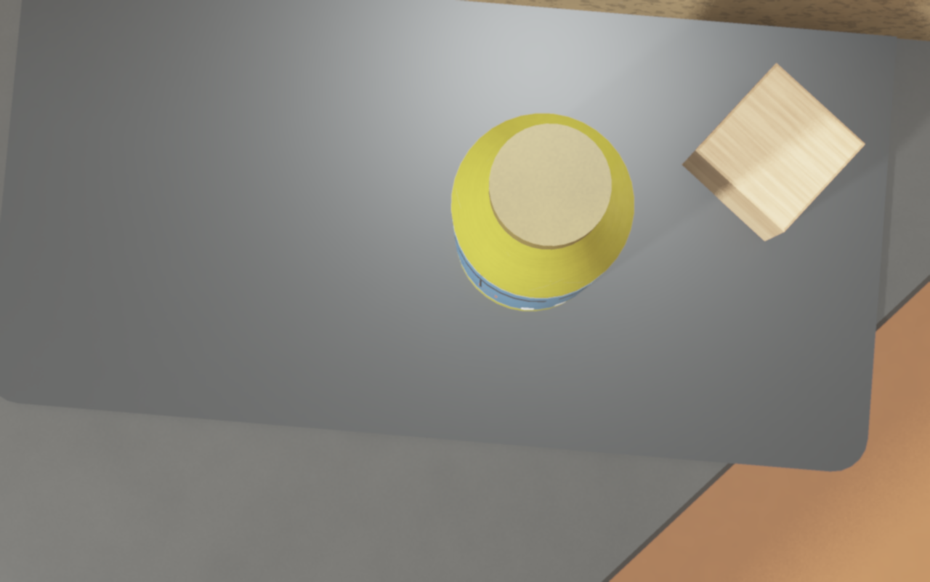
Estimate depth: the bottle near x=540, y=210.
419 millimetres
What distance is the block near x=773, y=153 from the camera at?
536 millimetres
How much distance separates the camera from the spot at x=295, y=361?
571 millimetres
